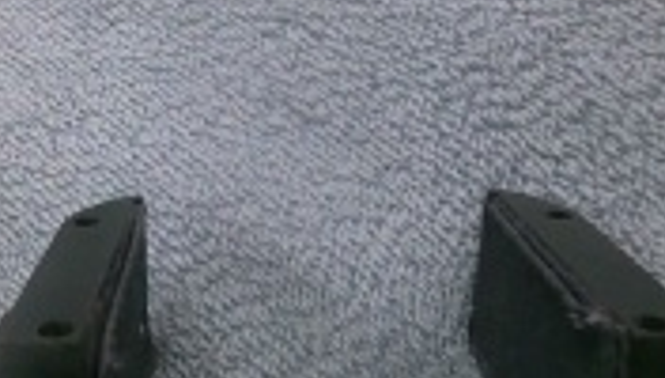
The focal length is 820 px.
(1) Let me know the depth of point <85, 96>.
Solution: Approximately 15.6 cm
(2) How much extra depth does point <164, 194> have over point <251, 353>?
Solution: Approximately 2.4 cm
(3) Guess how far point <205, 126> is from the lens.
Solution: Approximately 14.2 cm
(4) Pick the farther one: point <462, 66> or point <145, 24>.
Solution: Point <145, 24>
